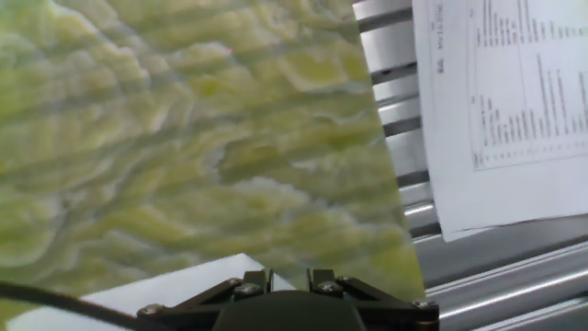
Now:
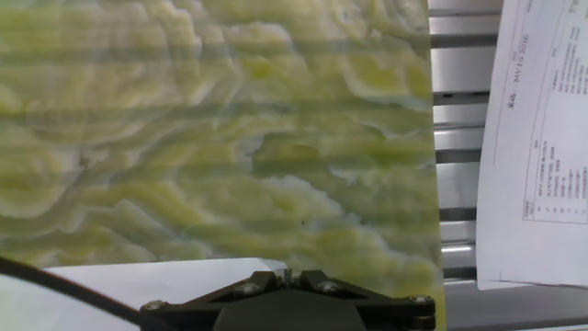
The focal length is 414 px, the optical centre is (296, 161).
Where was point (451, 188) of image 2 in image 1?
[404, 156]
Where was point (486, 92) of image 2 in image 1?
[415, 63]
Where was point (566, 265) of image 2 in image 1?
[521, 203]
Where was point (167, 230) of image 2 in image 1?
[156, 249]
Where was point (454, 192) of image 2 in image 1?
[407, 159]
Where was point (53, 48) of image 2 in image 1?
[15, 107]
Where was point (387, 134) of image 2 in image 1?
[336, 120]
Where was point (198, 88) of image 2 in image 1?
[155, 115]
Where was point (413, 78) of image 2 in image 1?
[349, 64]
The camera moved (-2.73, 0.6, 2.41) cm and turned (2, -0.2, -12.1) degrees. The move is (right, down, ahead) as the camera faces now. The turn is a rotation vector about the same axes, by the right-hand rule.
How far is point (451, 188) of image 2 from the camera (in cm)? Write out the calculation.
Match in image 1: (404, 156)
Lens distortion: small
Corrected for the turn = (404, 156) rotated by (-2, 0.2, 12.1) degrees = (403, 193)
Shift in x = 403 − 451 = -48 px
Pixels from centre = 403 − 296 = 107 px
Depth = (focal length × move right − pixels from centre × move ahead) / shift = (414 × (-2.73) − 107 × 2.41) / (-48) = (-1130.22 − 257.87) / (-48) = -1388.09 / (-48) = 28.9 cm
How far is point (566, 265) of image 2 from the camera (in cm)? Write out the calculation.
Match in image 1: (521, 203)
Lens distortion: small
Corrected for the turn = (521, 203) rotated by (-2, 0.2, 12.1) degrees = (509, 265)
Shift in x = 509 − 566 = -57 px
Pixels from centre = 509 − 296 = 213 px
Depth = (focal length × move right − pixels from centre × move ahead) / shift = (414 × (-2.73) − 213 × 2.41) / (-57) = (-1130.22 − 513.33) / (-57) = -1643.55 / (-57) = 28.8 cm
